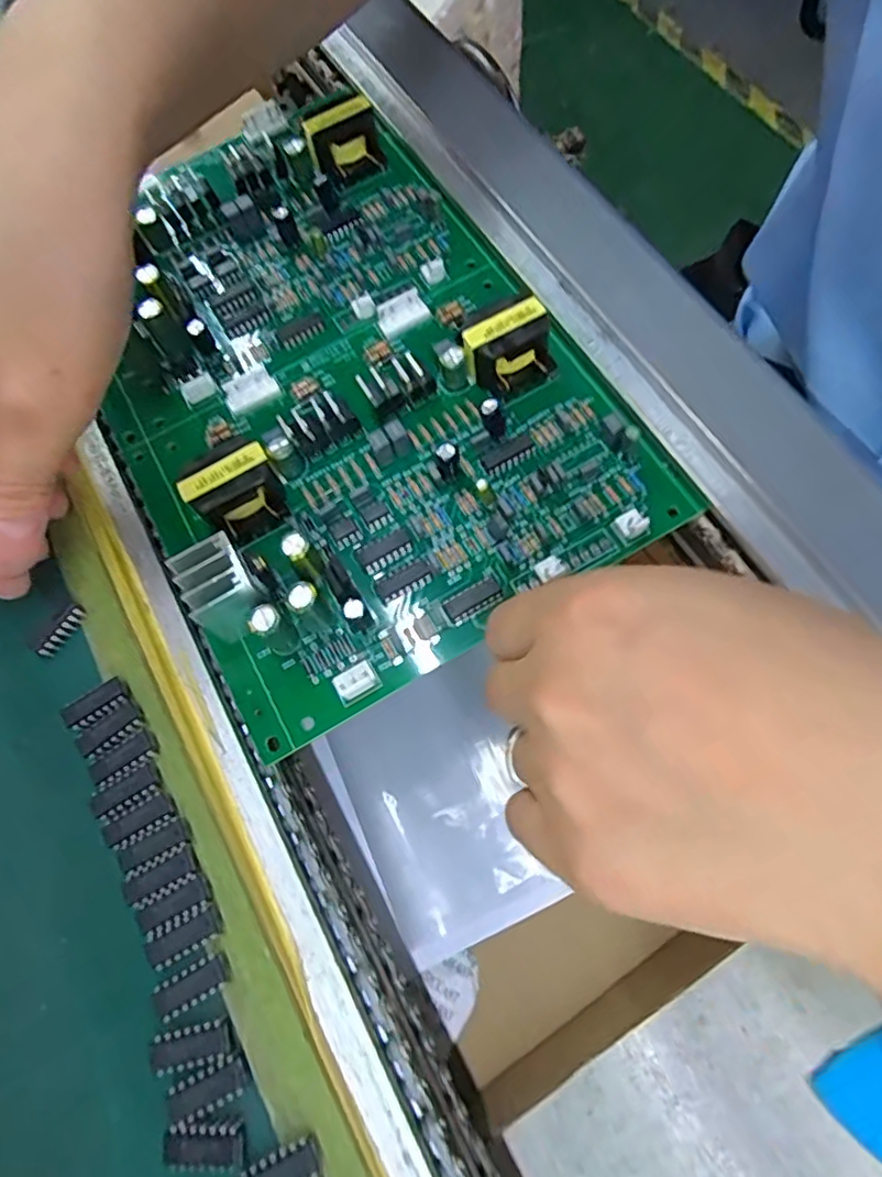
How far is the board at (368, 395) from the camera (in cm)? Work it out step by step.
Edges: (179, 164), (463, 654)
True span ≈ 21.0 cm
Span in pixels = √((463 - 179)² + (654 - 164)²) = 566 px
Focal length ≈ 640 px
Depth = focal length × true span / span in pixels = 640 × 21.0 / 566 = 23.7 cm
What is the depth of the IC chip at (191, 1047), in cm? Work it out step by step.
Edges: (149, 1057), (232, 1036)
True span ≈ 2.1 cm
Span in pixels = √((232 - 149)² + (1057 - 1036)²) = 86 px
Depth = focal length × true span / span in pixels = 640 × 2.1 / 86 = 15.6 cm
